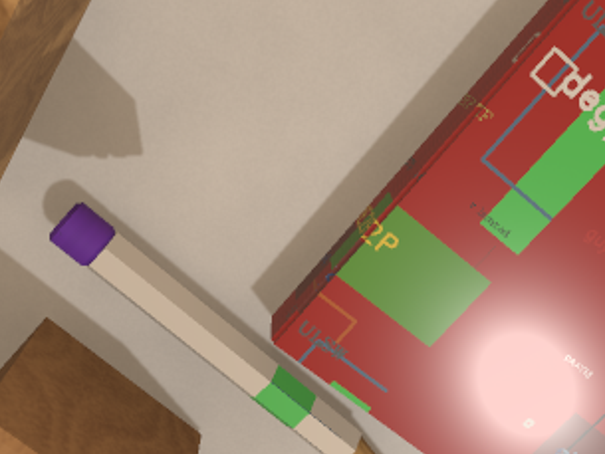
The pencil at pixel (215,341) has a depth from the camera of 175 millimeters.
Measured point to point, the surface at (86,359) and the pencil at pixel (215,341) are 30 millimeters apart.
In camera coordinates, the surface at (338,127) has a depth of 172 millimeters.
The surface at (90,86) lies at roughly 169 millimeters from the camera.
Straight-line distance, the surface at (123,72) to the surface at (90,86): 8 millimeters.
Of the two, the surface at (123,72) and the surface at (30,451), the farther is the surface at (123,72).
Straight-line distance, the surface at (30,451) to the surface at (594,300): 115 millimeters.
